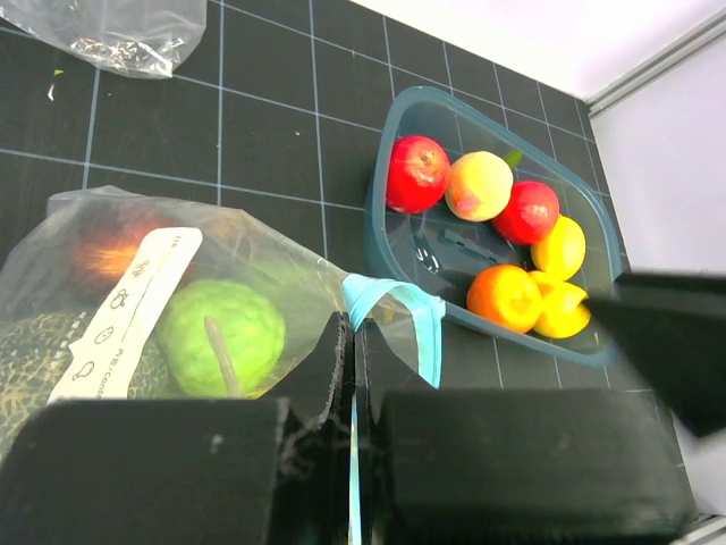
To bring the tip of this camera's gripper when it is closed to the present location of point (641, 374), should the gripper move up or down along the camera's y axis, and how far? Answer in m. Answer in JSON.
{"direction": "down", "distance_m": 0.029}

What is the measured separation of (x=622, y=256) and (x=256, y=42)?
661 millimetres

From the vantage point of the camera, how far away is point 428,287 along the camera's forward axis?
19.32 inches

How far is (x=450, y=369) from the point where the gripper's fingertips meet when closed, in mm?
349

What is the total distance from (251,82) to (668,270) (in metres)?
0.703

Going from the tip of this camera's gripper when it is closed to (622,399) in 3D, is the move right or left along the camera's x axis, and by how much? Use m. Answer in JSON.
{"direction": "right", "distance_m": 0.024}

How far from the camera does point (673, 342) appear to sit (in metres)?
0.199

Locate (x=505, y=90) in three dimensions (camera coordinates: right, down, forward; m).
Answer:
(0.223, -0.291, 0.699)

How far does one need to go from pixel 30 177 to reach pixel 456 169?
0.406 meters

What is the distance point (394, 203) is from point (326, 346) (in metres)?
0.361

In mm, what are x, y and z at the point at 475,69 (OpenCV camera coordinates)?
(170, -312, 673)

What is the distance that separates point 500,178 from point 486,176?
0.059ft

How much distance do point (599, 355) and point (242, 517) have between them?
539 mm

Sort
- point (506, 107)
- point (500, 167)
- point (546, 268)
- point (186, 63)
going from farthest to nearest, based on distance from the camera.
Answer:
point (506, 107), point (546, 268), point (500, 167), point (186, 63)

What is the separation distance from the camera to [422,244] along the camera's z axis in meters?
0.506

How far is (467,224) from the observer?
55.0 cm

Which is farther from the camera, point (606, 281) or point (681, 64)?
point (681, 64)

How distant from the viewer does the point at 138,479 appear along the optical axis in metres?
0.031

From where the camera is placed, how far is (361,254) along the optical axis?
0.460 m

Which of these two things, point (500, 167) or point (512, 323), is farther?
point (500, 167)

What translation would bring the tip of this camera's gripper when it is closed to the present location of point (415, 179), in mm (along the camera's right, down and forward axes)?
(54, -112, 290)

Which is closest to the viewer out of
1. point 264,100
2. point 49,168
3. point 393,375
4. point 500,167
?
point 393,375

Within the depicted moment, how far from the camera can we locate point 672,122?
74.3 cm

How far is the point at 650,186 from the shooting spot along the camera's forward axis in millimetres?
764

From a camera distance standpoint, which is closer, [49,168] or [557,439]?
[557,439]

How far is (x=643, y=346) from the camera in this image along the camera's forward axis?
0.208 m

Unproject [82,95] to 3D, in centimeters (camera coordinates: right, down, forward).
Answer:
(-23.3, -14.8, 36.4)
